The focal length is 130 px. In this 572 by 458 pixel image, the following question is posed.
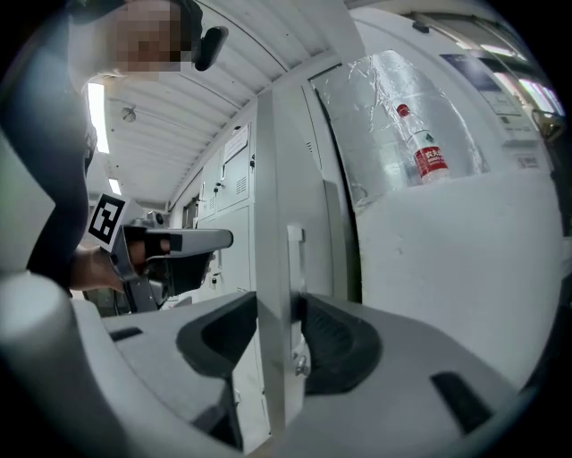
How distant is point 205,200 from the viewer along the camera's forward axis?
79.0 centimetres

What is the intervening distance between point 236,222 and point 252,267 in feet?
0.656

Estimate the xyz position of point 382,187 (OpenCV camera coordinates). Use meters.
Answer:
(0.263, -0.106, 0.292)

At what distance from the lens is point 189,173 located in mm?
2411

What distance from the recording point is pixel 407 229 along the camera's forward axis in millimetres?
159

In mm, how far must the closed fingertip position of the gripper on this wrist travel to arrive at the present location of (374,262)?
177

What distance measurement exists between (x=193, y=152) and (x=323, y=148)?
2.557 metres

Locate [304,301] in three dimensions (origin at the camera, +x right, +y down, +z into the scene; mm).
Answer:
(18, 57, 96)

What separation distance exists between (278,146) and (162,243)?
0.160 meters

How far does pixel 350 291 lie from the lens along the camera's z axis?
259mm

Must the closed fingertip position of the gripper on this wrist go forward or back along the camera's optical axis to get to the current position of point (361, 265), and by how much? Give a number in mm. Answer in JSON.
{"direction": "forward", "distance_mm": 96}

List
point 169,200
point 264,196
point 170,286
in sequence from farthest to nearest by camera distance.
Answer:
point 169,200 → point 170,286 → point 264,196

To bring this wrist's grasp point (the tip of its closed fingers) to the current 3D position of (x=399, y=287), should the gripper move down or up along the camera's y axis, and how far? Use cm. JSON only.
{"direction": "down", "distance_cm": 3.7}

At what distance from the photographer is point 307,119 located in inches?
14.04

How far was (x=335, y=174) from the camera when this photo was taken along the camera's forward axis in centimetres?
29.8

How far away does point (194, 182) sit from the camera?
8.073 ft

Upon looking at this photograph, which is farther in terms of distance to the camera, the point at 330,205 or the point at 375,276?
the point at 330,205

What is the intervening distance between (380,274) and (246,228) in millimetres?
427

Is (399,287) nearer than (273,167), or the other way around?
(273,167)

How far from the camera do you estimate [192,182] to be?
252.6 centimetres

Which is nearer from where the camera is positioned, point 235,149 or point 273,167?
point 273,167

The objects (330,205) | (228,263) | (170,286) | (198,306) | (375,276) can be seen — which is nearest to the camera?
(198,306)

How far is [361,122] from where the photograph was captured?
0.320 metres

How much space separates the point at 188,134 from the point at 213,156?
149.0 centimetres

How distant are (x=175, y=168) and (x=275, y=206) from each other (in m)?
3.295

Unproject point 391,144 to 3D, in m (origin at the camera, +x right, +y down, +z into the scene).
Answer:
(0.303, -0.229, 0.271)

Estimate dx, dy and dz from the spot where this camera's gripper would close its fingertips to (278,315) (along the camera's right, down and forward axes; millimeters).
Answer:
(5, 9, -19)
